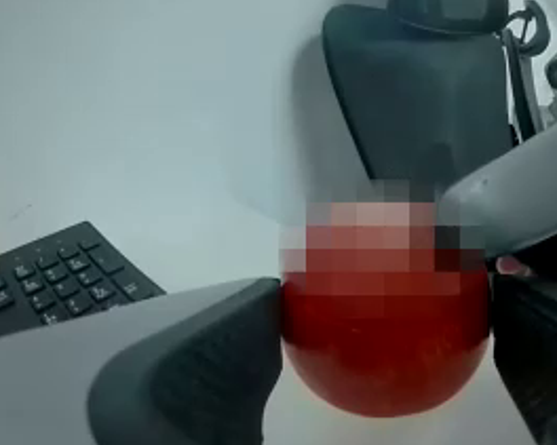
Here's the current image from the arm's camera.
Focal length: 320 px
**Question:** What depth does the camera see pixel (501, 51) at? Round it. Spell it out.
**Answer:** twenty-two inches

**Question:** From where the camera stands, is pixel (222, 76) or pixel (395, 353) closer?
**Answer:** pixel (395, 353)

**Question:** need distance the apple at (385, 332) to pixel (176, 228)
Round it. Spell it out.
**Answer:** fourteen inches

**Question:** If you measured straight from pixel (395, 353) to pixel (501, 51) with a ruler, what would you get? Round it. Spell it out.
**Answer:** thirty-one inches

